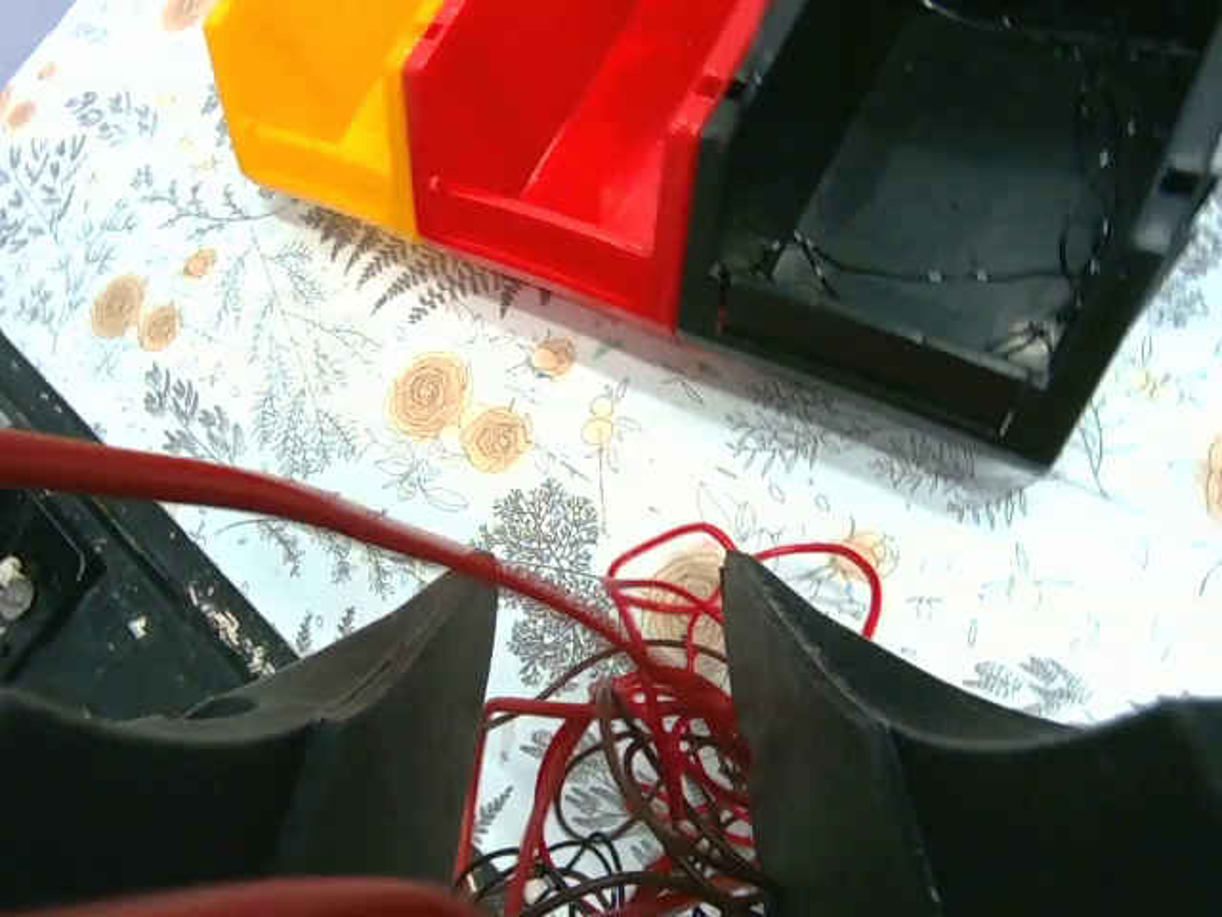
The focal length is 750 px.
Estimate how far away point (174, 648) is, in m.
0.323
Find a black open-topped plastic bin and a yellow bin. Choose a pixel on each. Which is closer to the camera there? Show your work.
Black open-topped plastic bin: pixel (951, 191), depth ≈ 26.4 cm
Yellow bin: pixel (308, 67), depth ≈ 35.0 cm
Comparison: 26.4 < 35.0
Closer: black open-topped plastic bin
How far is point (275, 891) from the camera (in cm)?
5.7
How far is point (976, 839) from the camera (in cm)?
4.9
